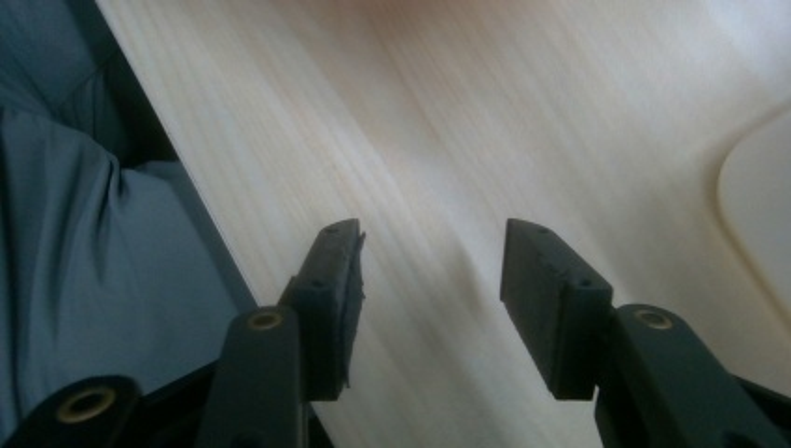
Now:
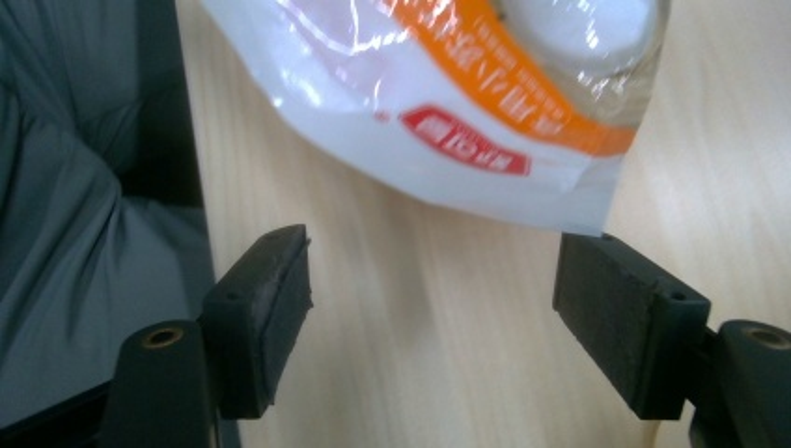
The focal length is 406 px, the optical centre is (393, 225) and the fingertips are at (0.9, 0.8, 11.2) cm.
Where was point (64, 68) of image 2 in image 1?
[16, 59]
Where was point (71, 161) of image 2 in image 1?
[52, 138]
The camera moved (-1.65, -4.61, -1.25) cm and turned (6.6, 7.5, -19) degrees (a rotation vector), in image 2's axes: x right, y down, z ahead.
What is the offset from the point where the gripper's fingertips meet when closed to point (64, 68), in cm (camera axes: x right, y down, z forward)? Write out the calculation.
In image 1: (16, 59)
Lens distortion: small
With the camera's turn undone = (16, 59) rotated by (-6.6, -7.5, 19) degrees = (9, -35)
Disparity in y = -35 − 68 = -103 px
Pixels from centre = -35 − 225 = -260 px
Depth = (focal length × move down − pixels from centre × move ahead) ÷ disparity = (406 × (-4.61) − (-260) × (-1.25)) ÷ (-103) = (-1871.66 − 325) ÷ (-103) = -2196.66 ÷ (-103) = 21.3 cm
Right of the camera ≈ -17.4 cm
Down from the camera ≈ -8.4 cm
From the fingertips = (right, down, depth) − fingertips = (-17.4, -8.4, 21.3) − (0.9, 0.8, 11.2) = (-18.3, -9.2, 10.1) cm
Would the fingertips close on that exact spot? no
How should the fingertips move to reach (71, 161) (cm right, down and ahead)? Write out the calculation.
In image 1: (52, 138)
Lens distortion: small
With the camera's turn undone = (52, 138) rotated by (-6.6, -7.5, 19) degrees = (12, 54)
Disparity in y = 54 − 161 = -107 px
Pixels from centre = 54 − 225 = -171 px
Depth = (focal length × move down − pixels from centre × move ahead) ÷ disparity = (406 × (-4.61) − (-171) × (-1.25)) ÷ (-107) = (-1871.66 − 213.75) ÷ (-107) = -2085.41 ÷ (-107) = 19.5 cm
Right of the camera ≈ -15.7 cm
Down from the camera ≈ -3.1 cm
From the fingertips = (right, down, depth) − fingertips = (-15.7, -3.1, 19.5) − (0.9, 0.8, 11.2) = (-16.6, -3.9, 8.3) cm
Would the fingertips close on that exact spot? no
